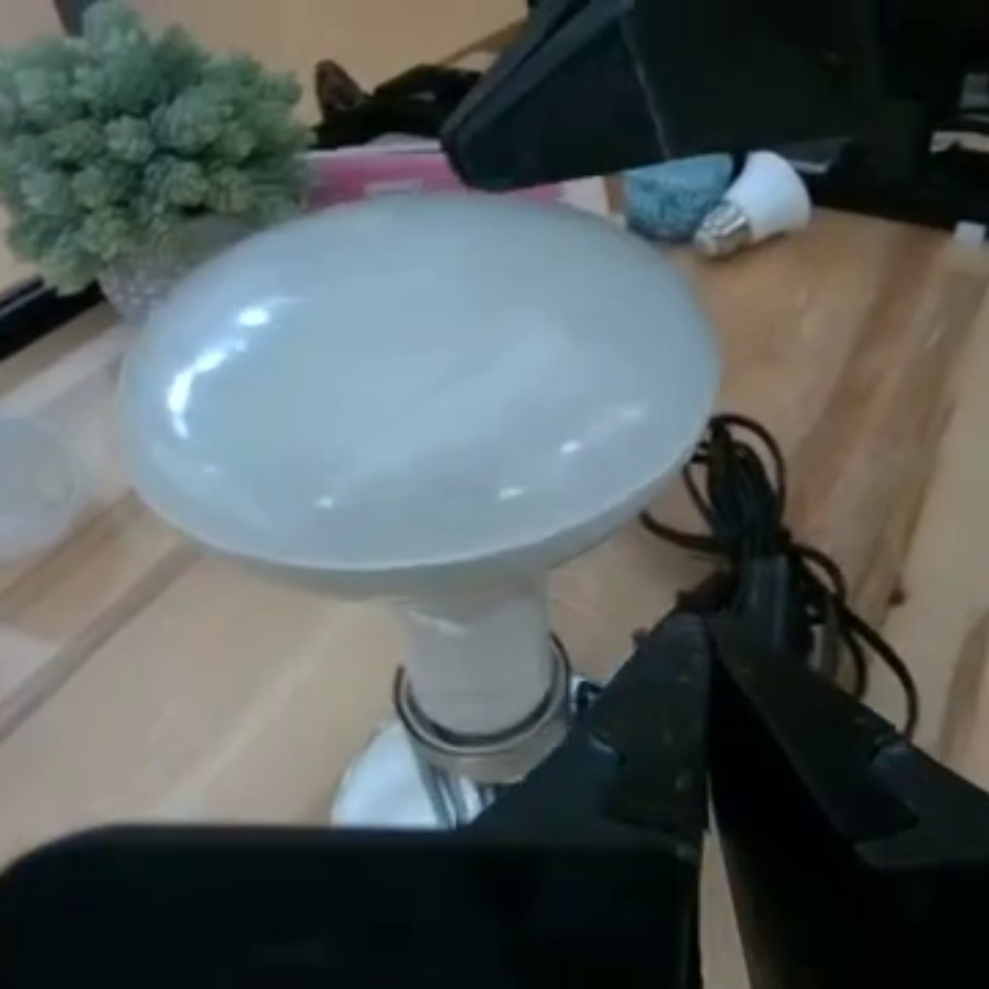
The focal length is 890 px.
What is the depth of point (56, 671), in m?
0.301
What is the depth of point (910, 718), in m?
0.276
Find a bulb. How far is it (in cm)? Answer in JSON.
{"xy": [762, 210], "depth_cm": 47.6}
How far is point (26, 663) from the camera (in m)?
0.305
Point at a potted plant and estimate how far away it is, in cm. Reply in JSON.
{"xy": [144, 138], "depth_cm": 36.8}
